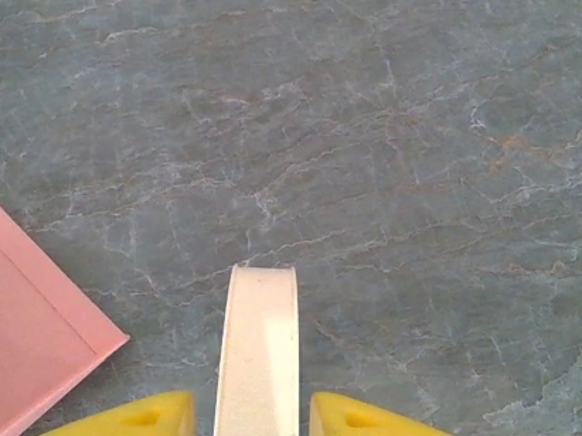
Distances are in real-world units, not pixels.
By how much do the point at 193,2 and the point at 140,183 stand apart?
0.166 metres

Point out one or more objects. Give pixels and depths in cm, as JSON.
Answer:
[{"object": "grey table", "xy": [432, 88], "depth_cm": 36.5}, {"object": "brush", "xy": [262, 356], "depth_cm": 18.5}]

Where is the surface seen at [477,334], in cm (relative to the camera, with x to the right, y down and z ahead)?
(9.3, 5.8, 28.4)

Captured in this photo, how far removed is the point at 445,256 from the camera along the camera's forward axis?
305 mm

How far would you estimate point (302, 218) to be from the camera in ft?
1.050

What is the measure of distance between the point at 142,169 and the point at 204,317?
10.7 centimetres

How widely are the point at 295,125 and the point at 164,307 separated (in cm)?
14.1

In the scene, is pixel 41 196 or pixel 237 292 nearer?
pixel 237 292

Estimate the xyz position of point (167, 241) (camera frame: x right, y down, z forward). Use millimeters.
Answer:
(-71, 13, 315)

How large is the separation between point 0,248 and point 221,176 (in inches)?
5.36

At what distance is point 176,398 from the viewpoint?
8.7cm

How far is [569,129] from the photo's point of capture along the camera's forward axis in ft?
1.131

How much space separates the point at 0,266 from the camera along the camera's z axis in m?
0.306

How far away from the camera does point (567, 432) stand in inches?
10.28

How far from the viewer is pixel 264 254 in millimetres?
309

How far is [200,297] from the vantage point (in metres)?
0.298

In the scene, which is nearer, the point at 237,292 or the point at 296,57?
the point at 237,292

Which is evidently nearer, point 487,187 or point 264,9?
point 487,187
